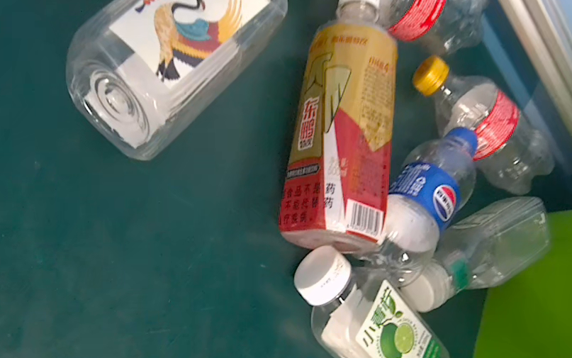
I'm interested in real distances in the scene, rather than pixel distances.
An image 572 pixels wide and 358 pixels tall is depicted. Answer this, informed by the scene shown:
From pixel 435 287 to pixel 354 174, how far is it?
0.462ft

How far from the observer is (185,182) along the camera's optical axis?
1.020 ft

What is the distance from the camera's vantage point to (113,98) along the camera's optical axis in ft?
0.81

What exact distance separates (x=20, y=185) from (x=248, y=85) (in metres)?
0.16

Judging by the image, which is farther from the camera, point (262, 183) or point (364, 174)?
point (262, 183)

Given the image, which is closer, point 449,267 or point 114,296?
point 114,296

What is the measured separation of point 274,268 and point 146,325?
102 mm

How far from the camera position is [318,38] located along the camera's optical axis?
13.61 inches

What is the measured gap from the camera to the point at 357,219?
0.996 ft

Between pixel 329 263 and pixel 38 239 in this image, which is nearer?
pixel 38 239

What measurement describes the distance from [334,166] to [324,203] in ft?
0.08

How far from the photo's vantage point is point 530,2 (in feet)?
1.49

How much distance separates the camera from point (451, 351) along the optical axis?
464 millimetres

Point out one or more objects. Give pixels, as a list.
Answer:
- crane-label clear bottle (178, 39)

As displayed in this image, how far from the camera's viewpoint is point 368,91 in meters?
0.32

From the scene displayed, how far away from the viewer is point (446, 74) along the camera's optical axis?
0.43 meters

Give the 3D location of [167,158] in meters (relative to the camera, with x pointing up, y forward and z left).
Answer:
(0.010, 0.305, 0.076)

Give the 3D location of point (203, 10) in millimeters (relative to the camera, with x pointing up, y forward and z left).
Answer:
(78, 252, 42)
